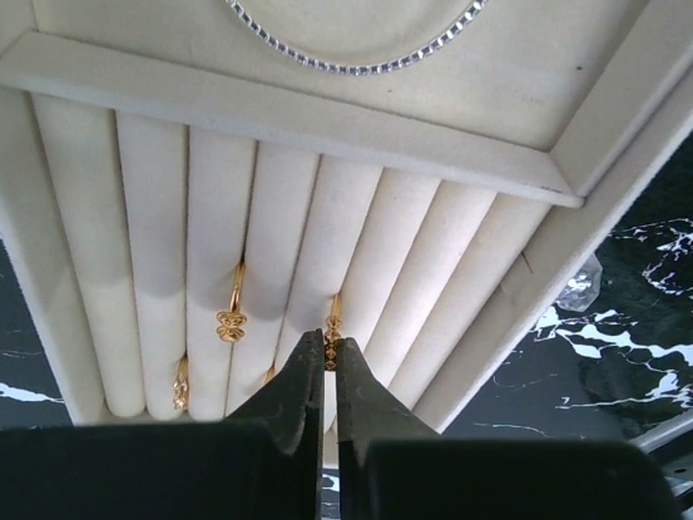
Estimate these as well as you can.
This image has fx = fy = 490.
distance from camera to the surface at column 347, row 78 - 110 mm
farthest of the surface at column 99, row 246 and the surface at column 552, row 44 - The surface at column 99, row 246
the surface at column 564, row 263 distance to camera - 119 mm
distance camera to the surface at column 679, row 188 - 139 mm
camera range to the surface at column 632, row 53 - 102 mm
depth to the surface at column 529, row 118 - 118 mm
